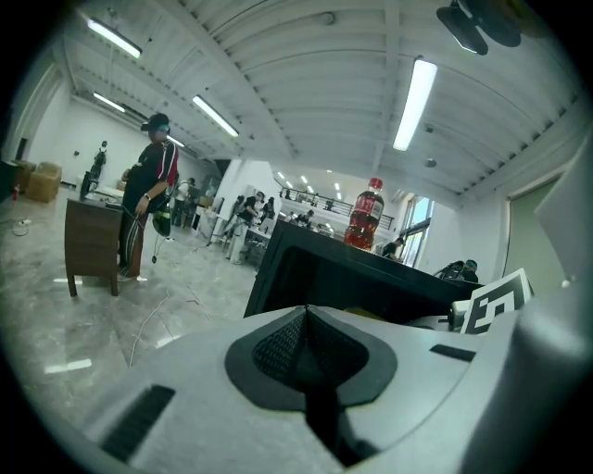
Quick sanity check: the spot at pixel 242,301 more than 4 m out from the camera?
no
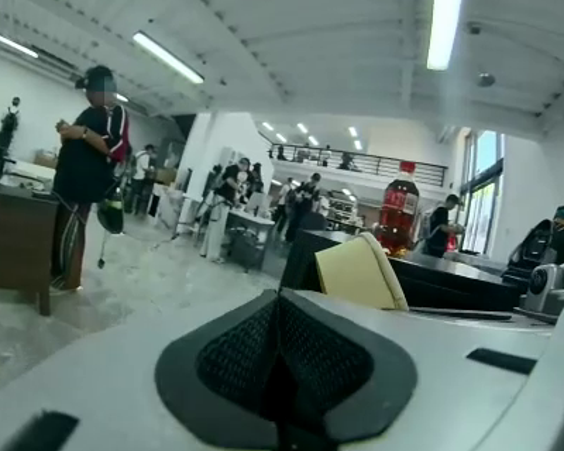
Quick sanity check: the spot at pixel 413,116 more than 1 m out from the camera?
yes
